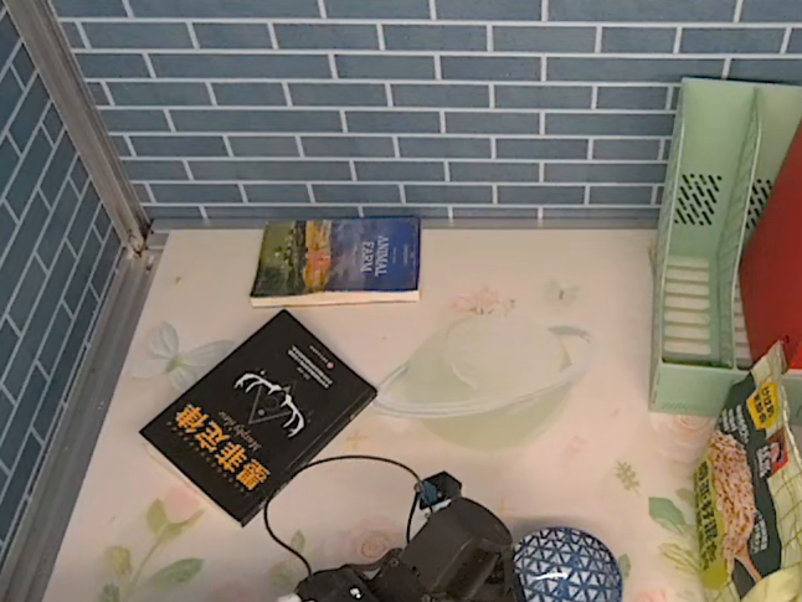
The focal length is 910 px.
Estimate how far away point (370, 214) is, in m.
1.261
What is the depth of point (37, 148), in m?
1.041
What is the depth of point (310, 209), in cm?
125.1
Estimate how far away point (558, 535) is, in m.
0.852
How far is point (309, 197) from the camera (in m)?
1.237
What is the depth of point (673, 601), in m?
0.904
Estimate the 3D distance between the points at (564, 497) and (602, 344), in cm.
21.8
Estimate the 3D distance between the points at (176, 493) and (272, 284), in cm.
28.9
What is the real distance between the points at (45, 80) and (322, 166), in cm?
32.8
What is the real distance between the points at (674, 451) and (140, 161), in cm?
77.4
